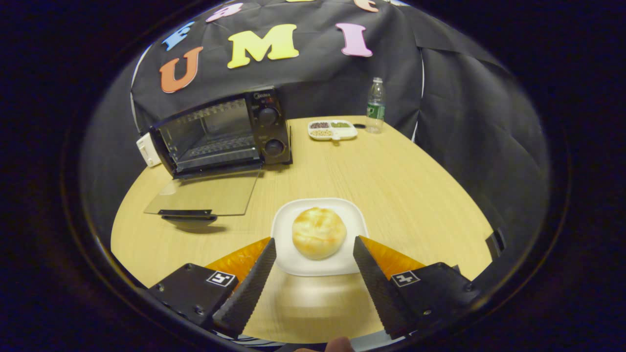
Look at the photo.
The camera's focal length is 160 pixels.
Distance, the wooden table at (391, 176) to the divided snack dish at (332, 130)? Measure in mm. 267 mm
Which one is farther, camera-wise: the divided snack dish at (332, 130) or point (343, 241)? The divided snack dish at (332, 130)
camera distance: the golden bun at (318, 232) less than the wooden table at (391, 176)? Yep
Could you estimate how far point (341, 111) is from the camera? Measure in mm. 739 mm
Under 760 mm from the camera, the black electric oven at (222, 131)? Yep
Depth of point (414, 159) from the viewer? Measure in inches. 14.1 in
